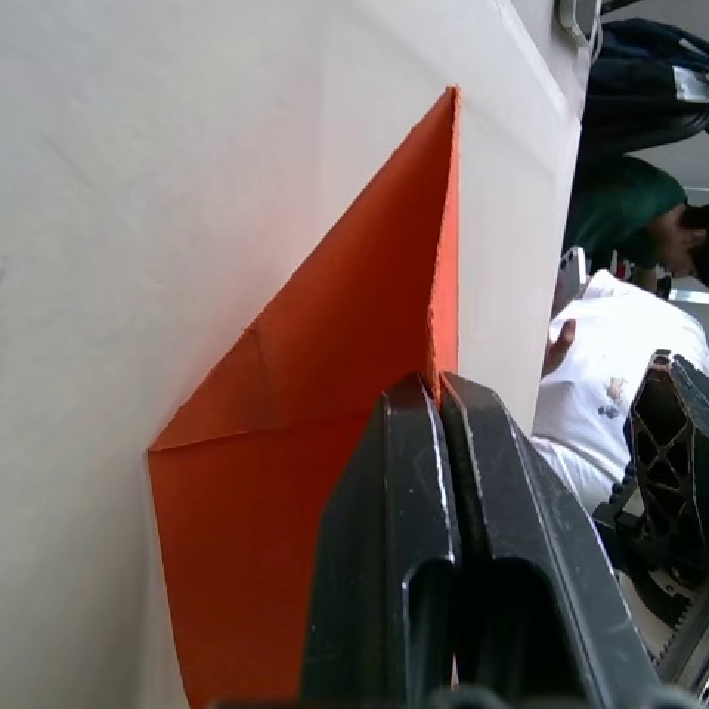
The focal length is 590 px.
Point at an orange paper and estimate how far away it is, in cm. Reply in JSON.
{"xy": [248, 458], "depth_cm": 10.4}
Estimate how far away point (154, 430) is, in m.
0.100
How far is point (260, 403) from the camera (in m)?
0.105
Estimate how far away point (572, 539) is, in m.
0.063
